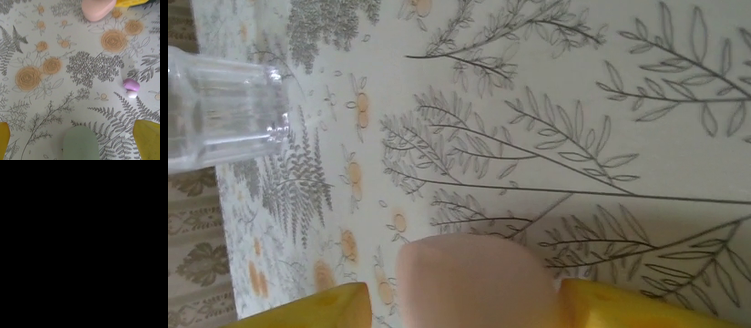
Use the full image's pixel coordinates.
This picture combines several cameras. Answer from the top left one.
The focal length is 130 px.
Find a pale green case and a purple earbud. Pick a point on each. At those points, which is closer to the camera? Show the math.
Pale green case: pixel (80, 145), depth ~ 14.5 cm
Purple earbud: pixel (131, 84), depth ~ 17.1 cm
Comparison: 14.5 < 17.1
Answer: pale green case
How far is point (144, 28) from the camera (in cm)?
20.9
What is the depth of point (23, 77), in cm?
20.2
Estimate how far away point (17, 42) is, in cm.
22.1
